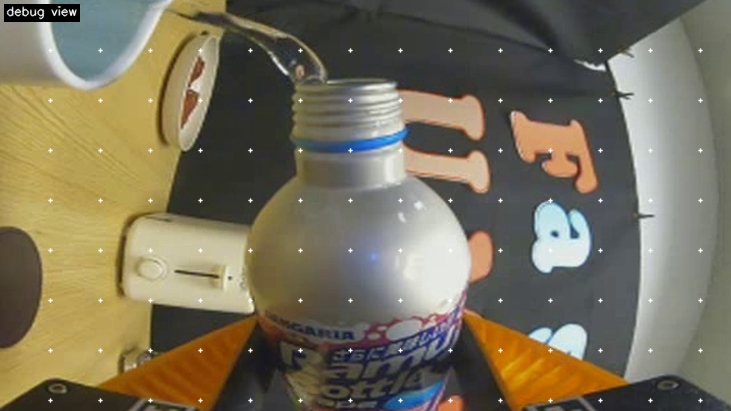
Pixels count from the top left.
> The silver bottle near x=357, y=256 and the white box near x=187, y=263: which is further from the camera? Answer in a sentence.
When the silver bottle near x=357, y=256 and the white box near x=187, y=263 are compared by camera distance, the farther is the white box.
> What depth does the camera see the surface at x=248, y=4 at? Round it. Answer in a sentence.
The depth of the surface at x=248, y=4 is 90cm.
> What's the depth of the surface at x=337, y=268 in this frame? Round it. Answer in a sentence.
Measured from the camera, the surface at x=337, y=268 is 10cm away.
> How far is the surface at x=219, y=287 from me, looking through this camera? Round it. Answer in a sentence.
The camera sees the surface at x=219, y=287 at a depth of 51cm.
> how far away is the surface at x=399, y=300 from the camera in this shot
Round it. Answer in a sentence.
The distance from the camera to the surface at x=399, y=300 is 11cm.
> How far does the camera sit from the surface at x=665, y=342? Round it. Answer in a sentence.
The surface at x=665, y=342 sits 174cm from the camera.
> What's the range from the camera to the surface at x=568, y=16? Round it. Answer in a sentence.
Relative to the camera, the surface at x=568, y=16 sits at a depth of 95cm.
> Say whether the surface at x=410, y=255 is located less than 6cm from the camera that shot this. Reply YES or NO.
NO
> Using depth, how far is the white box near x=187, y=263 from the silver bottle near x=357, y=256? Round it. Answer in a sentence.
The straight-line distance between the white box near x=187, y=263 and the silver bottle near x=357, y=256 is 46cm.
